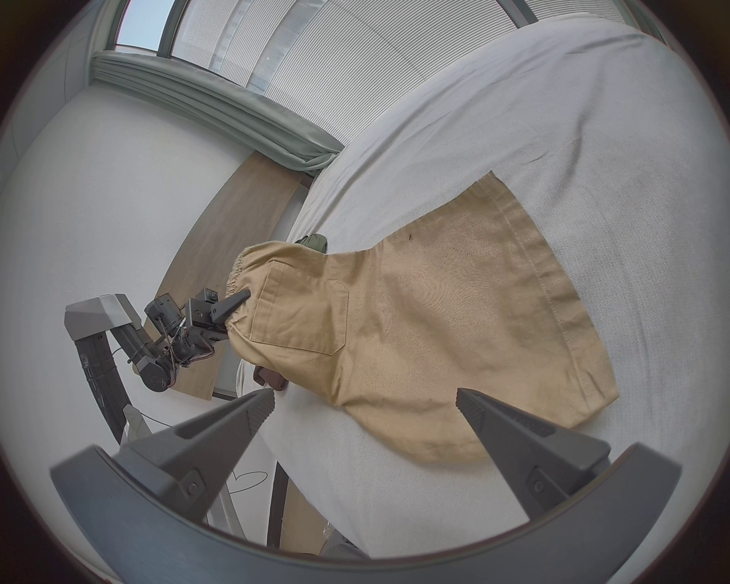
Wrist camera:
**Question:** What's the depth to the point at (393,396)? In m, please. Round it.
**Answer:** 0.19 m

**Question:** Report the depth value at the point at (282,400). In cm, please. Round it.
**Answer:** 38 cm

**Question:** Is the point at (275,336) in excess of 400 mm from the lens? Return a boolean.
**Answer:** false

